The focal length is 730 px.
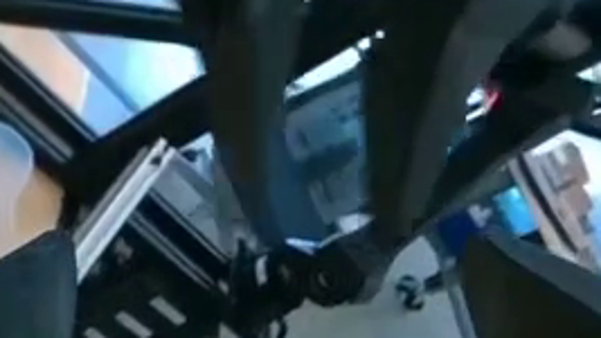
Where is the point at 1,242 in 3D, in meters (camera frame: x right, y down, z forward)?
(-0.215, 0.053, 0.503)

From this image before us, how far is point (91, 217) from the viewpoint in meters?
0.572

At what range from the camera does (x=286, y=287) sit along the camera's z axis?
29.55 inches

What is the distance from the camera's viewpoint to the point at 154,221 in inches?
26.99

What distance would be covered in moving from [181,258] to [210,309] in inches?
2.66

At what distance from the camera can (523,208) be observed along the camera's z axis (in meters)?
4.145

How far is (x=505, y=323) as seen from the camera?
10.1 cm

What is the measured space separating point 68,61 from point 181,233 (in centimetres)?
20.3

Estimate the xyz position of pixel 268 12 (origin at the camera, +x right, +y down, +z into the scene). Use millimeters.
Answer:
(-8, -36, 168)

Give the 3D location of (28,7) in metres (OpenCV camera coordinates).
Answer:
(-0.194, -0.115, 0.493)

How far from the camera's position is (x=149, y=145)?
1.929ft

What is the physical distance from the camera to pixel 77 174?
1.979 feet

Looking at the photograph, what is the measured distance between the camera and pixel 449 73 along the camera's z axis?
0.191m

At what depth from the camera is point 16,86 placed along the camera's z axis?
0.583m
